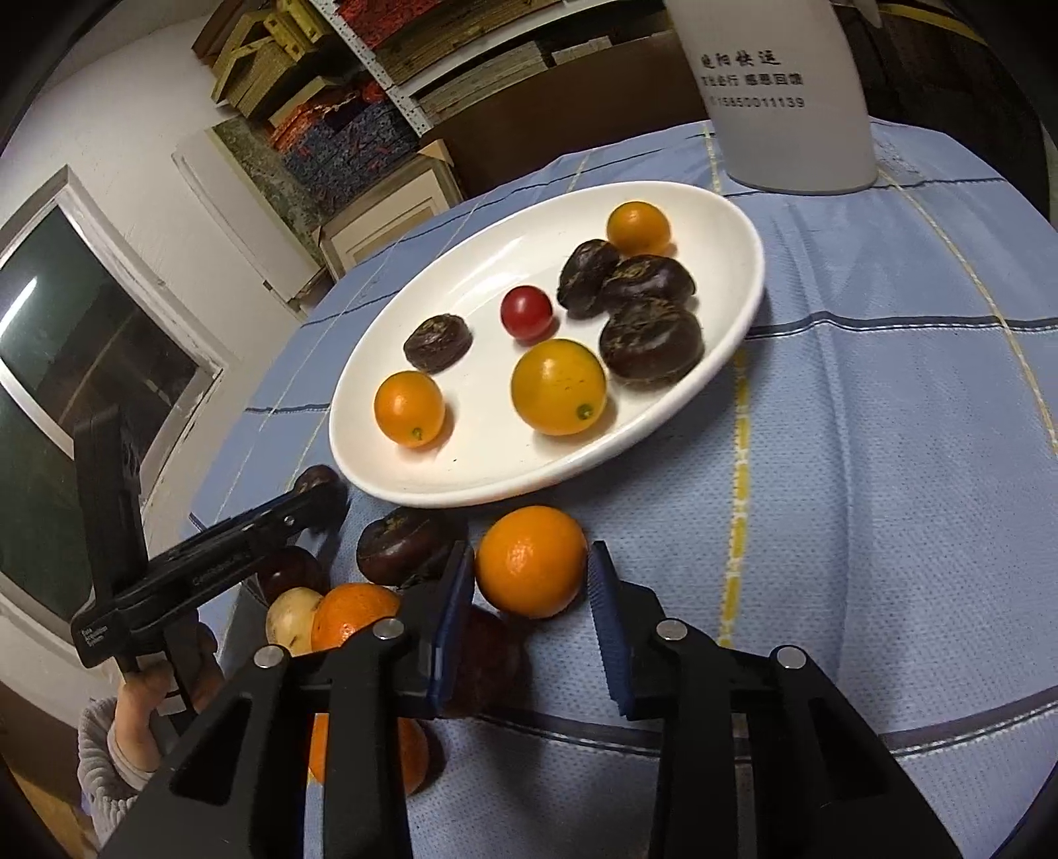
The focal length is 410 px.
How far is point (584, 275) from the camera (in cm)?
19.0
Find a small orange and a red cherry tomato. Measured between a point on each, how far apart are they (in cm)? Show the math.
Small orange: at (529, 572), depth ≈ 11.3 cm
Red cherry tomato: at (526, 314), depth ≈ 20.0 cm
Difference across the image ≈ 10.5 cm
Depth difference = 20.0 - 11.3 = 8.7 cm
Distance = √(difference across the image² + depth difference²) = √(10.5² + 8.7²) = 13.6 cm
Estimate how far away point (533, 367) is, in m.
0.146
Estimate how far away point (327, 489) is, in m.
0.200
